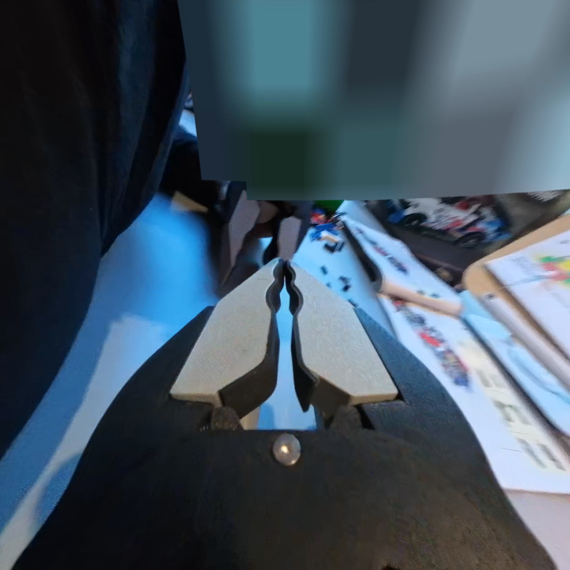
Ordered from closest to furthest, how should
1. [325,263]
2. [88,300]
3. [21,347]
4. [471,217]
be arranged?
[21,347]
[88,300]
[325,263]
[471,217]

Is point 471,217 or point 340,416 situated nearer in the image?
point 340,416

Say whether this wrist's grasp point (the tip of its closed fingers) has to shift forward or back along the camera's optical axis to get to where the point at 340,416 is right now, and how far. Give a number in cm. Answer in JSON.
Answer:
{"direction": "back", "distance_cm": 9.4}

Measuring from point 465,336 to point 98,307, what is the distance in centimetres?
51.4

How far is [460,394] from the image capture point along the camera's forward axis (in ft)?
0.974

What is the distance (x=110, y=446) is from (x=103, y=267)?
0.206 metres

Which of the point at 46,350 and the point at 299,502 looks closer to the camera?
the point at 299,502

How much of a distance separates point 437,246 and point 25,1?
0.674 m

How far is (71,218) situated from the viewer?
0.325ft

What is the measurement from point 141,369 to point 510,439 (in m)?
0.400

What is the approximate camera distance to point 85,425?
13.6 centimetres

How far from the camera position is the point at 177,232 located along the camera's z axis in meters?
0.288

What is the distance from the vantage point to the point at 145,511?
4.1 centimetres

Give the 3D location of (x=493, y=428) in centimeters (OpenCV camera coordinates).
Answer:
(24.3, 16.7, 27.8)

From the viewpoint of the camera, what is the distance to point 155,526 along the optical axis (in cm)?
4.0

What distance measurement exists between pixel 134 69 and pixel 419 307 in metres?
0.453

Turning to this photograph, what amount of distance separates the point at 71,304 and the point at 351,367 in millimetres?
135

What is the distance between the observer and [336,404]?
2.63 inches

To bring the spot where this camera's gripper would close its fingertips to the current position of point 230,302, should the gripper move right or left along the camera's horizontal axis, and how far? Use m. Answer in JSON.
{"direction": "left", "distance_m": 0.022}

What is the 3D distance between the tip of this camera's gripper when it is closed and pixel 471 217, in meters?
0.565

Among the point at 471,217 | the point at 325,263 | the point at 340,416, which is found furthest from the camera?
the point at 471,217

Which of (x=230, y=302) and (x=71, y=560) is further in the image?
(x=230, y=302)

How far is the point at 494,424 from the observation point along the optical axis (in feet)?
0.930

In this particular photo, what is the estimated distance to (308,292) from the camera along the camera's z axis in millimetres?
105

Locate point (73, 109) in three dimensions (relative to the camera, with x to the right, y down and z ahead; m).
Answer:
(-0.075, -0.062, 0.085)

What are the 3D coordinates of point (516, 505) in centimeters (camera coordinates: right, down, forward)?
(21.4, 20.4, 22.2)

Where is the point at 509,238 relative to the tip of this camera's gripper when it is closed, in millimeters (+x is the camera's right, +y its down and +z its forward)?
(436, -76, 310)
